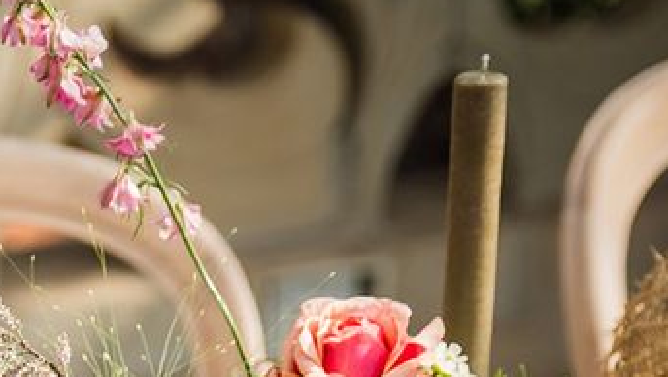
How wide does the olive green taper candle located at (472,210) measure? Tell me briefly. About 2 cm across.
For this image, determine the depth of the olive green taper candle located at (472,210). Tell me briefly. The camera is 163 cm from the olive green taper candle located at (472,210).
